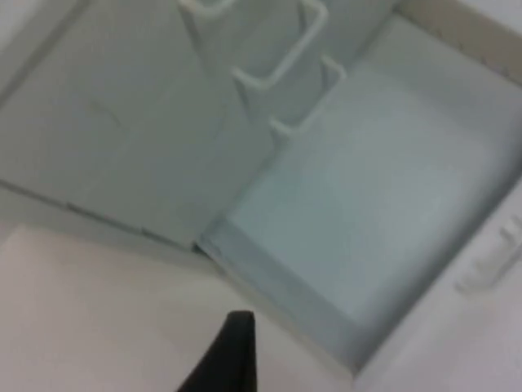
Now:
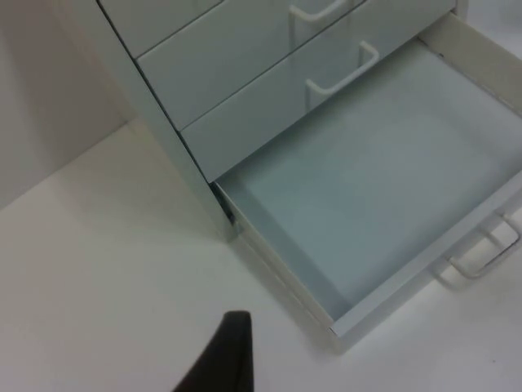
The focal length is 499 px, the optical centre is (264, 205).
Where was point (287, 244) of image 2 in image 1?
[285, 272]
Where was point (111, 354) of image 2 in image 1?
out of view
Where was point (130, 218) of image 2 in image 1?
[114, 267]
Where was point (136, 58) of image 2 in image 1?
[66, 202]
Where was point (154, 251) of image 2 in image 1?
[149, 301]
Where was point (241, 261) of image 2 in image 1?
[242, 299]
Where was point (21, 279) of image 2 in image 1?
[24, 354]
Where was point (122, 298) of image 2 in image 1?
[131, 359]
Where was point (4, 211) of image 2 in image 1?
out of view
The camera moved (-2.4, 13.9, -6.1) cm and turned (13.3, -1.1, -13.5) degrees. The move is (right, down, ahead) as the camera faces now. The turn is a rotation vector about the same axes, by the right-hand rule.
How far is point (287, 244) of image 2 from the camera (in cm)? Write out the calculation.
In image 1: (285, 272)
Lens distortion: small
Corrected for the turn = (285, 272) rotated by (-13.3, 1.1, 13.5) degrees = (265, 400)
Parallax in y = 400 - 244 = 156 px
Pixels from centre = 400 - 205 = 195 px
Depth = (focal length × move down - pixels from centre × move ahead) / parallax = (499 × 13.9 - 195 × (-6.1)) / 156 = (6936.1 - (-1189.5)) / 156 = 8125.6 / 156 = 52.1 cm
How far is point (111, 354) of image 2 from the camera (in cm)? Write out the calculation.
In image 1: out of view, so can't triangulate
Estimated depth ≈ 50.2 cm
